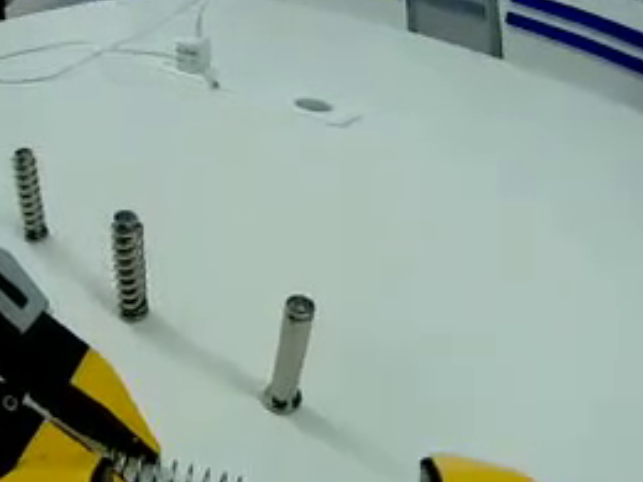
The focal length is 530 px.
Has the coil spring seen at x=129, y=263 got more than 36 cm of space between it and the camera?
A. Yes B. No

B

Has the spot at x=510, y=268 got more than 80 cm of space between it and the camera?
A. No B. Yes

A

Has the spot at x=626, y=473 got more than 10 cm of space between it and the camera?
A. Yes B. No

A

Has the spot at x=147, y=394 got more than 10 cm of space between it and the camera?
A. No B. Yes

B

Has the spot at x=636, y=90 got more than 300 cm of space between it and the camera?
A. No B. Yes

A

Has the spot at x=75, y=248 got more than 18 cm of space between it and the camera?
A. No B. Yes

B

